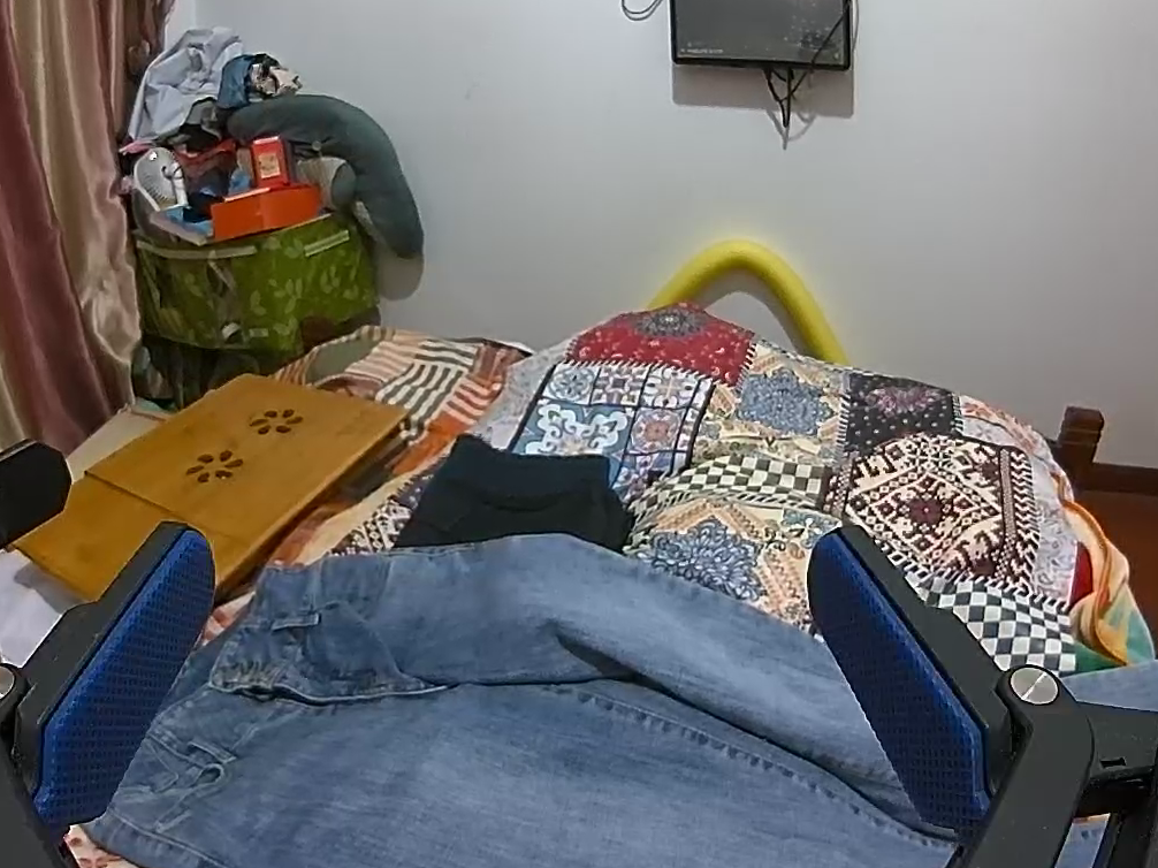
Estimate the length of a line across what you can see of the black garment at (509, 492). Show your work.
Real span ~ 20.0 cm
Endpoints: (423, 492), (616, 494)
Span in pixels = sqrt((616 - 423)**2 + (494 - 492)**2) = 193 px
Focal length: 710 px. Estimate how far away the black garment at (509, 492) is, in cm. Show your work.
Distance = focal length * real span / span in pixels = 710 * 20.0 / 193 = 73.6 cm
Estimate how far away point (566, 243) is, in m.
1.802
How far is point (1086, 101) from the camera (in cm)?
113.2
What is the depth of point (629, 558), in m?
0.529
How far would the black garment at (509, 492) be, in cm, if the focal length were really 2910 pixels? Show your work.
Distance = focal length * real span / span in pixels = 2910 * 20.0 / 193 = 301.6 cm
